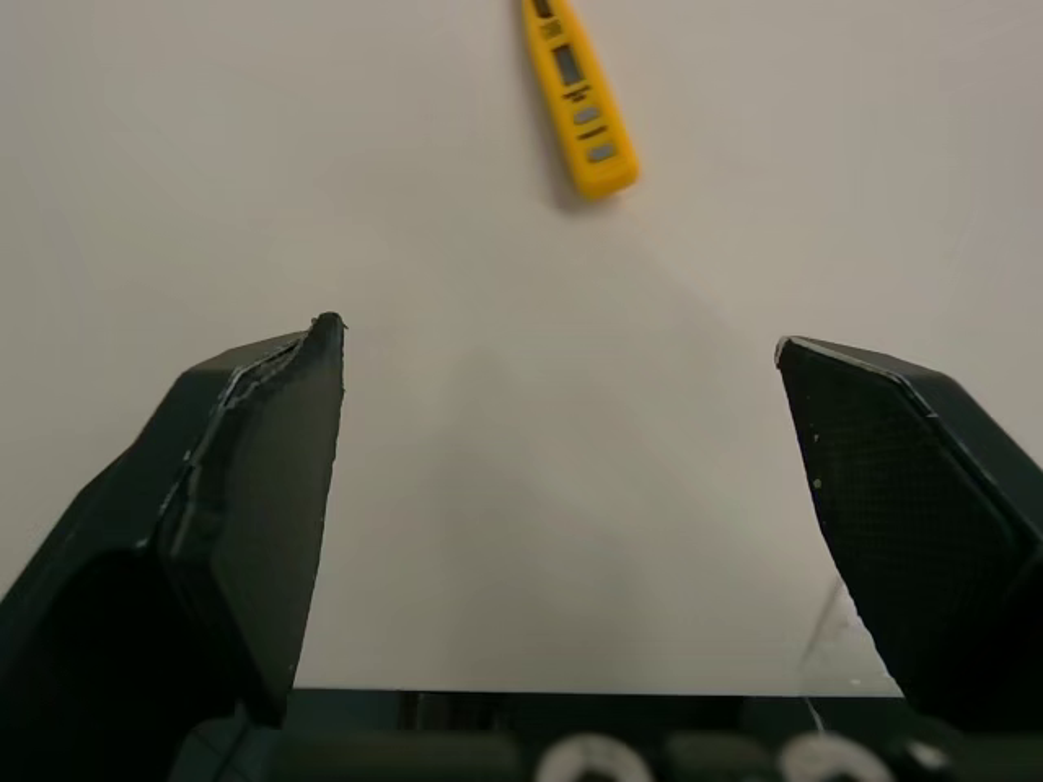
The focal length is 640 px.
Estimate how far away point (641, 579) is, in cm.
13.8
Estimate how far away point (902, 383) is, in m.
0.07
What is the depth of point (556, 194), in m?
0.17
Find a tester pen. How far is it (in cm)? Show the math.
Pixel: (577, 100)
Endpoints: (547, 106), (606, 82)
Size in pixels = √((606 - 547)² + (106 - 82)²) = 64 px
Physical size ≈ 1.8 cm
Distance from the camera = focal length × physical size / size in pixels = 640 × 1.8 / 64 = 18.0 cm
